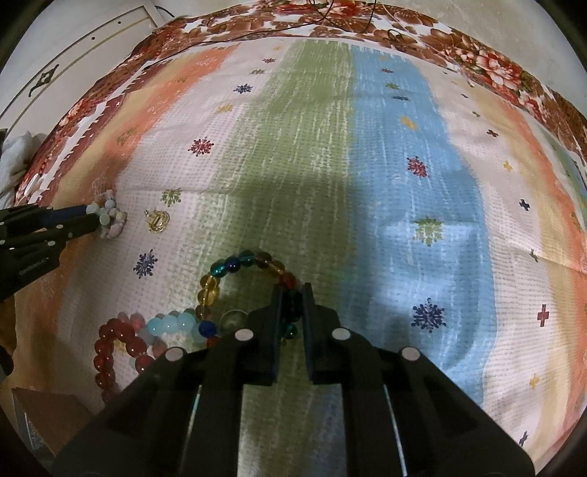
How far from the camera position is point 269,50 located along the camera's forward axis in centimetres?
29.8

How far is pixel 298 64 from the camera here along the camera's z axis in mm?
261

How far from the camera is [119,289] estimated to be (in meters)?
0.125

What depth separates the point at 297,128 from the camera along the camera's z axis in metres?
0.186

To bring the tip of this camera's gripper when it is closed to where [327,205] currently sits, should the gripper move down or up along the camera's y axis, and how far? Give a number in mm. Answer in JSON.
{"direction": "up", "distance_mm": 57}

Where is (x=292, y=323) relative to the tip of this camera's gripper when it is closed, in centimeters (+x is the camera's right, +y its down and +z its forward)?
(-0.2, 1.0, -1.4)

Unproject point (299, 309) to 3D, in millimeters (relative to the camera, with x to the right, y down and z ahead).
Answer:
(3, 37, 114)

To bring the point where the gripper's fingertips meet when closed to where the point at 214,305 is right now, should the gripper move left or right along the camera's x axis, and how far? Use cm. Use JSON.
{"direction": "left", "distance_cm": 4.7}

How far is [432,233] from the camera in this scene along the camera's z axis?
13.1 centimetres

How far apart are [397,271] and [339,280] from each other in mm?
37

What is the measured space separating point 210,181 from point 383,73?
297 millimetres

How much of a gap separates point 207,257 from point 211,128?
137mm

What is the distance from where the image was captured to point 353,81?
0.763ft

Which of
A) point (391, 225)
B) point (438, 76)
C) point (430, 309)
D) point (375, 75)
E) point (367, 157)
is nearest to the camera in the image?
point (430, 309)

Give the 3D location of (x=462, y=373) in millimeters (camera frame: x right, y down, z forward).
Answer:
(101, 82, 87)

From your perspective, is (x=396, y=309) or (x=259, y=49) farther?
(x=259, y=49)

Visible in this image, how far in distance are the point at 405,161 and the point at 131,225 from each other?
22.9 cm

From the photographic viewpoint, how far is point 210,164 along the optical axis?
0.563 ft

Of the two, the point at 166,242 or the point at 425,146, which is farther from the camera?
the point at 425,146

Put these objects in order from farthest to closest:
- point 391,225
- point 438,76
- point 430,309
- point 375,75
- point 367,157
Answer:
point 438,76 > point 375,75 > point 367,157 > point 391,225 > point 430,309

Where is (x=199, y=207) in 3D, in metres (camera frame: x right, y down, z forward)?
(-0.067, -0.022, 0.151)

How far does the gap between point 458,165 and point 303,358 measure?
8.01 inches

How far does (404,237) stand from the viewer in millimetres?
133

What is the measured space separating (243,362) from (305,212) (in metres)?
0.102

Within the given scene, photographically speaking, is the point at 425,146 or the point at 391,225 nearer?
the point at 391,225

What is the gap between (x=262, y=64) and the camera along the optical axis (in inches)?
10.55

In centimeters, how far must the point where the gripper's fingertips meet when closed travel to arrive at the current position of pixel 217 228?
6.8
